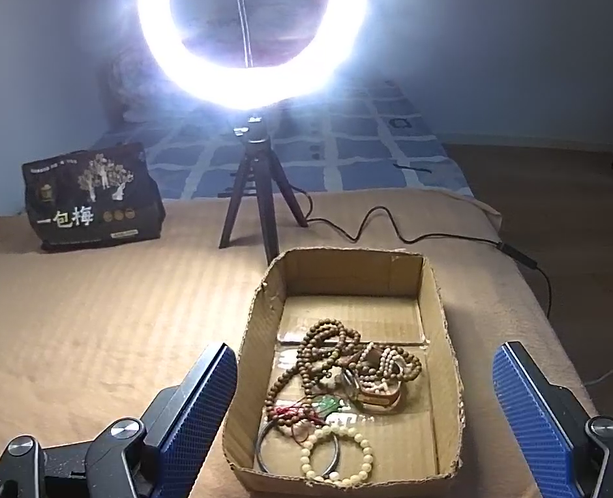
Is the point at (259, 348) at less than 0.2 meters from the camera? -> nope
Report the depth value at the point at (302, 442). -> 31.5 centimeters
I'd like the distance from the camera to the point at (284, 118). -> 110.7 centimeters
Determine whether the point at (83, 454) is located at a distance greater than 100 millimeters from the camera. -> nope
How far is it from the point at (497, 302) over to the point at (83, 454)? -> 46.7 centimeters
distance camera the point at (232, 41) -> 40.3 centimeters
